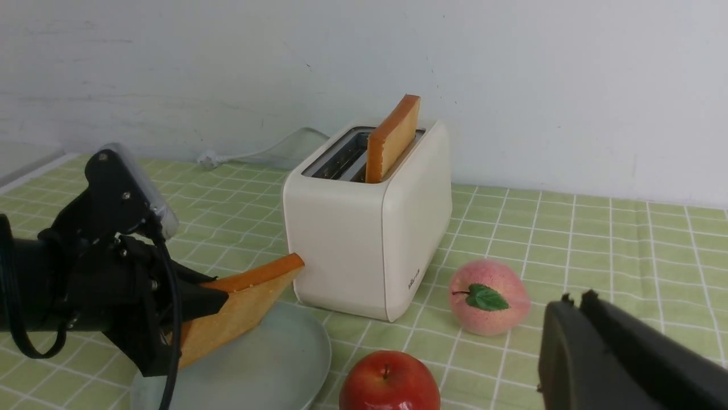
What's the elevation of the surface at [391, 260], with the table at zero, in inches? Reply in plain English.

Its height is 3.8 inches.

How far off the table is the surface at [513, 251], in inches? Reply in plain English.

It's 0.0 inches up.

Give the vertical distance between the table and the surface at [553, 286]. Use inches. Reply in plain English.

It's 0.0 inches up.

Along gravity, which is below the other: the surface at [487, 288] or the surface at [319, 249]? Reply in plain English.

The surface at [487, 288] is lower.

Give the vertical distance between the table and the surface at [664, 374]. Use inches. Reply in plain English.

Its height is 12.3 inches.

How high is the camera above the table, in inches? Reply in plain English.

The camera is at 14.9 inches.

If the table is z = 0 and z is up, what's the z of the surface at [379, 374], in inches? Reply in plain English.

It's 2.6 inches up.

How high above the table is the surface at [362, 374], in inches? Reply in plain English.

Its height is 2.6 inches.

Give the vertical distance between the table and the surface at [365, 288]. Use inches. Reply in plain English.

It's 2.5 inches up.

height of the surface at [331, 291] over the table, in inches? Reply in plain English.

It's 2.0 inches up.

